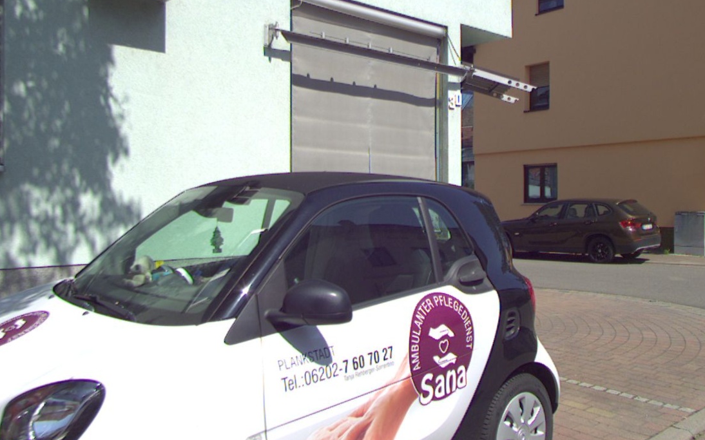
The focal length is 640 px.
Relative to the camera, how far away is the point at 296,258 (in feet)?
12.2

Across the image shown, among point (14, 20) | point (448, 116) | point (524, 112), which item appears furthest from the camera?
point (524, 112)

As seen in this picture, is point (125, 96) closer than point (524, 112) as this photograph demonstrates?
Yes

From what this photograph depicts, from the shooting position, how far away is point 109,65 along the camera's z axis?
17.3 ft

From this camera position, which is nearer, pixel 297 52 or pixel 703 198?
pixel 297 52

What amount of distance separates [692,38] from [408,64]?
12379 mm

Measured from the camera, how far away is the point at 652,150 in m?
17.7

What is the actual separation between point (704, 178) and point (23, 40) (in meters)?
16.5

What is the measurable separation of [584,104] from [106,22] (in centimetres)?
1668

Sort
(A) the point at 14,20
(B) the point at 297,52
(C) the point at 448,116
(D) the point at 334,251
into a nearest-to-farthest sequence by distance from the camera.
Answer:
(D) the point at 334,251 → (A) the point at 14,20 → (B) the point at 297,52 → (C) the point at 448,116

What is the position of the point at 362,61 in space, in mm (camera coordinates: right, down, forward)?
(116, -1756, 7299)

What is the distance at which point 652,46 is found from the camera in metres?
17.5

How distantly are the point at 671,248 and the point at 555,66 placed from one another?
647cm

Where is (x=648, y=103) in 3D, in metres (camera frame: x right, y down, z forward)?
(8.13, -3.10, 17.63)

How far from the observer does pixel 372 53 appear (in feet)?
23.0

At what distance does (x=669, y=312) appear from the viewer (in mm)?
8120

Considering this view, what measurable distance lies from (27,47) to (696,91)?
16.5 m

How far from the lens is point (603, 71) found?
1868cm

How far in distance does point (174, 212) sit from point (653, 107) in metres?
17.2

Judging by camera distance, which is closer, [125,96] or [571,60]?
[125,96]

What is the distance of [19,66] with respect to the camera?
15.8 ft

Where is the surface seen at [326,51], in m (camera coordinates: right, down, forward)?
(-0.29, -1.78, 6.94)

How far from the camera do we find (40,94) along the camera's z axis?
16.2 feet
